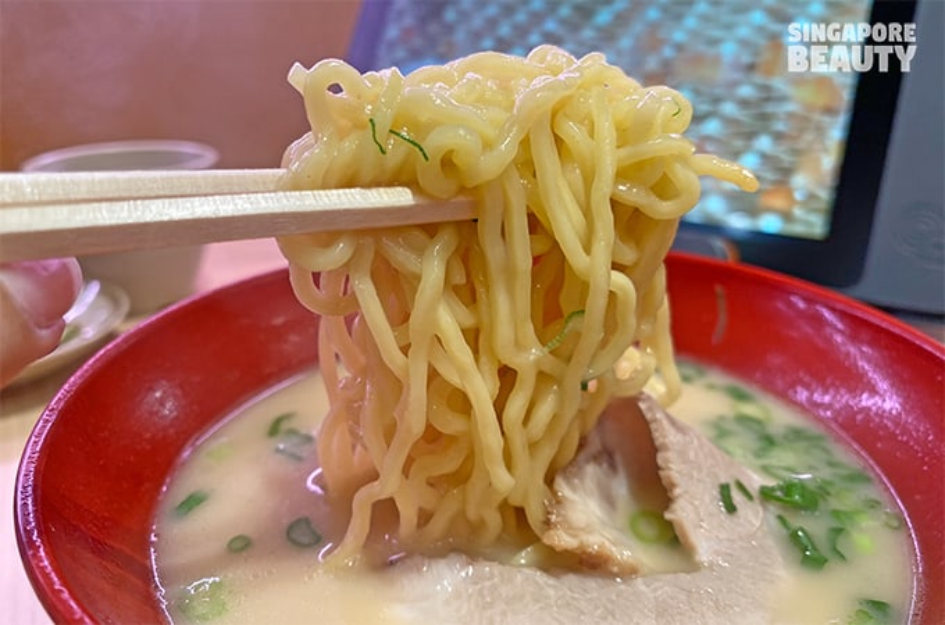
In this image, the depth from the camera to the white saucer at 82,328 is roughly 38.5 centimeters.
